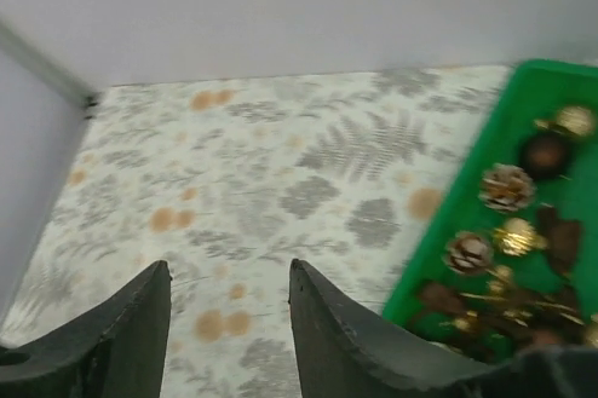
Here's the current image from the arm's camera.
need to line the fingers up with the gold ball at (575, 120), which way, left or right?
right
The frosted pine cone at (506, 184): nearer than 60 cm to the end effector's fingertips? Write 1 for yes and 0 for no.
1
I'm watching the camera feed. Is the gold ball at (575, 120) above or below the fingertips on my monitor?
above
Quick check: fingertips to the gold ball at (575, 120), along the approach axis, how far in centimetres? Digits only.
26.6
